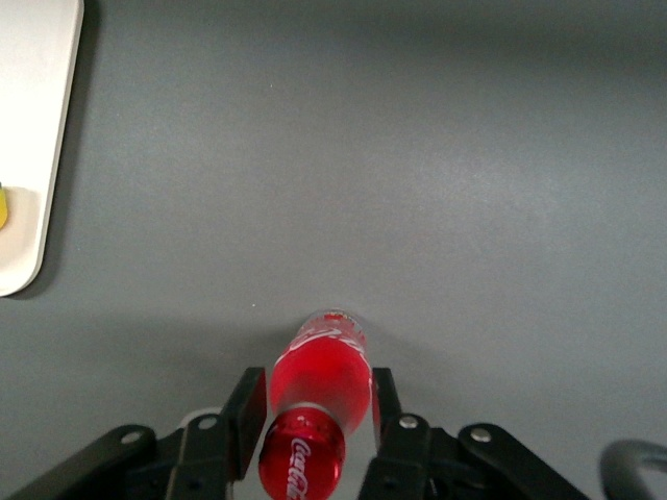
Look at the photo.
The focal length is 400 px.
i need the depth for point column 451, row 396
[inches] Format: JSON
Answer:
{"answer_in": 12.1}
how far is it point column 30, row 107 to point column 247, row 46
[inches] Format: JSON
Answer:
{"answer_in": 7.2}
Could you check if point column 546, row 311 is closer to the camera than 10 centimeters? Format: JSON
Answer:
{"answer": false}
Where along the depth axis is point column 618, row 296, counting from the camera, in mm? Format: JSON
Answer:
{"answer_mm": 303}
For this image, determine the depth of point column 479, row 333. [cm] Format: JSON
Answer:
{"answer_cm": 30.6}
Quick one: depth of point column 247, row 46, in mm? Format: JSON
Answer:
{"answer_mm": 315}
